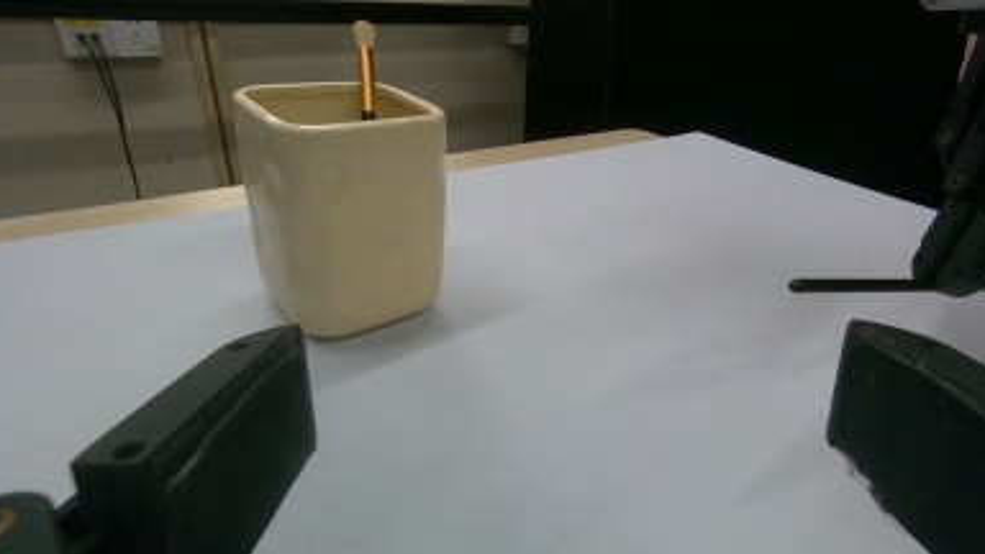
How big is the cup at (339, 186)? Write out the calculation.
True size ≈ 13.5 cm
Endpoints: (339, 83), (339, 334)
Size in pixels = 334 − 83 = 251 px
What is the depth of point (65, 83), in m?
1.094
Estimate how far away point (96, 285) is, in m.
0.309
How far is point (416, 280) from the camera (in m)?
0.293
